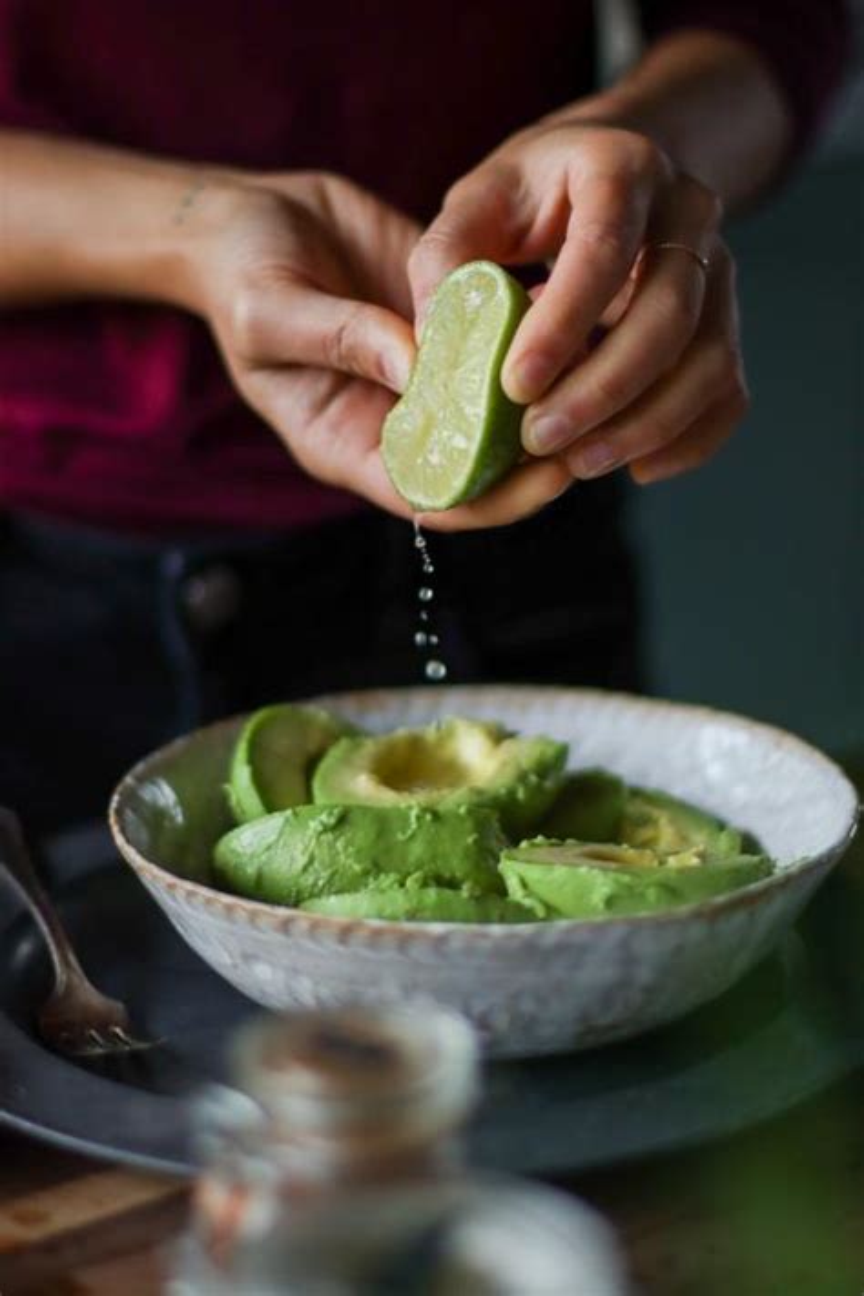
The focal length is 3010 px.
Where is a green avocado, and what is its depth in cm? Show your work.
Position in the image: (360, 850)
Edges: (214, 857), (505, 843)
Span in pixels = sqrt((505 - 214)^2 + (857 - 843)^2) = 291 px
Actual span: about 7.3 cm
Depth = focal length * actual span / span in pixels = 3010 * 7.3 / 291 = 75.5 cm
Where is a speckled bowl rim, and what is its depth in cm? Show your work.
Position in the image: (480, 930)
Edges: (119, 848), (857, 815)
Span in pixels = sqrt((857 - 119)^2 + (848 - 815)^2) = 739 px
Actual span: about 17.4 cm
Depth = focal length * actual span / span in pixels = 3010 * 17.4 / 739 = 70.9 cm
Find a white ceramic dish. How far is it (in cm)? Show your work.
Position in the image: (509, 959)
Edges: (154, 894), (843, 850)
Span in pixels = sqrt((843 - 154)^2 + (894 - 850)^2) = 690 px
Actual span: about 16.7 cm
Depth = focal length * actual span / span in pixels = 3010 * 16.7 / 690 = 72.9 cm
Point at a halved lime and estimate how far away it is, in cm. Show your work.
Position in the image: (458, 394)
Edges: (431, 511), (489, 261)
Span in pixels = sqrt((489 - 431)^2 + (511 - 261)^2) = 257 px
Actual span: about 6.8 cm
Depth = focal length * actual span / span in pixels = 3010 * 6.8 / 257 = 79.6 cm
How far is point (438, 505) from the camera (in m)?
0.81
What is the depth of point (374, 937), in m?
0.69
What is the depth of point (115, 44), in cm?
102.0
